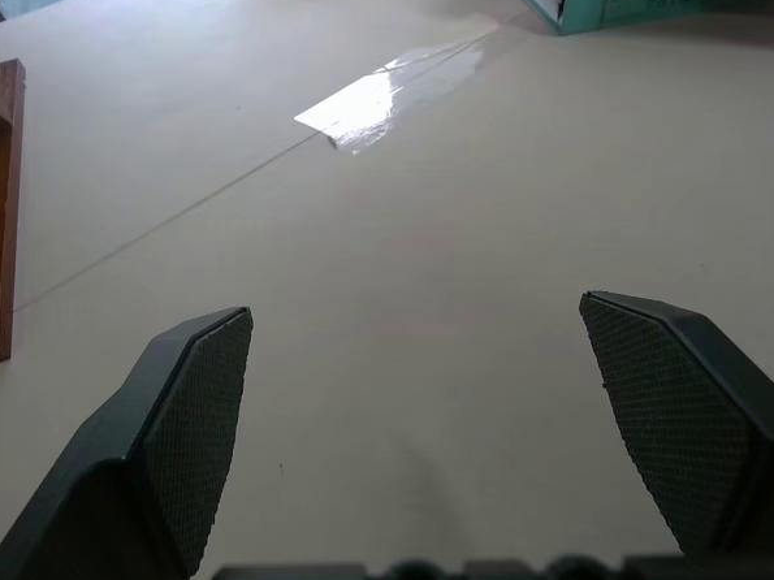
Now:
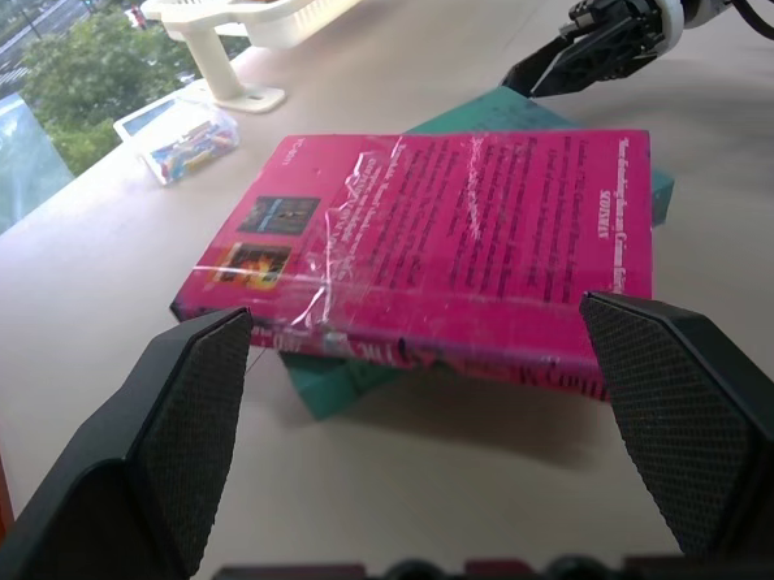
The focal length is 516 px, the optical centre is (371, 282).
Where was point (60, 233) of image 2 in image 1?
[137, 4]
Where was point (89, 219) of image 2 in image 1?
out of view
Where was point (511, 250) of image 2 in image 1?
moved
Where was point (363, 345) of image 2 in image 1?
moved
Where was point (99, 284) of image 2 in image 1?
[163, 51]
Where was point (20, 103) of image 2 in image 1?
out of view
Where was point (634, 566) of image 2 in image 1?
on the gripper
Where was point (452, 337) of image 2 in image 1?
moved
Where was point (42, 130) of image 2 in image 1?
out of view
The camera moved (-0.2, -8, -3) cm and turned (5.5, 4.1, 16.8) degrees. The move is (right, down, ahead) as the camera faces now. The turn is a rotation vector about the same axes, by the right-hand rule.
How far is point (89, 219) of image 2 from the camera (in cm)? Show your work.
Match in image 1: out of view, so can't triangulate
Depth: about 47.1 cm
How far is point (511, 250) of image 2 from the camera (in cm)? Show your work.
Match in image 1: it moved, so can't triangulate
Depth: about 22.2 cm
